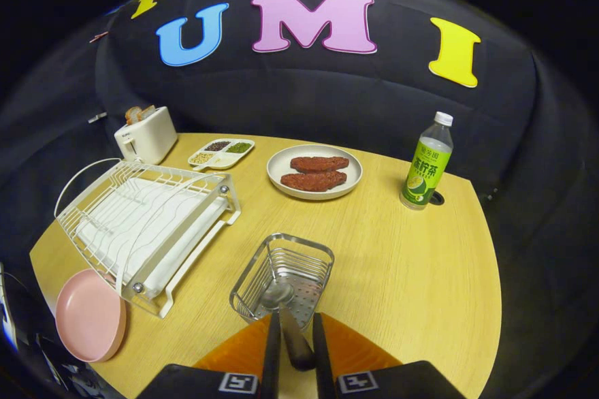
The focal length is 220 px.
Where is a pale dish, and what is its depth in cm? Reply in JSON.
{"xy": [279, 168], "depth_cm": 48.0}
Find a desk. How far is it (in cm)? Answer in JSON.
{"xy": [402, 265], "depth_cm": 31.4}
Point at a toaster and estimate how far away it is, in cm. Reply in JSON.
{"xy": [145, 136], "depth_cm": 45.3}
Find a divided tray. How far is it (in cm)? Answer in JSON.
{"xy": [221, 152], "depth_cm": 53.8}
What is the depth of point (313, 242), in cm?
24.9
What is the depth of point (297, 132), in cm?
64.8
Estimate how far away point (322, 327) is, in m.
0.121
